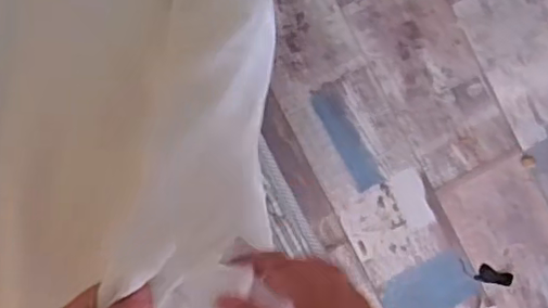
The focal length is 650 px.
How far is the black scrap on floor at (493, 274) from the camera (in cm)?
116.5
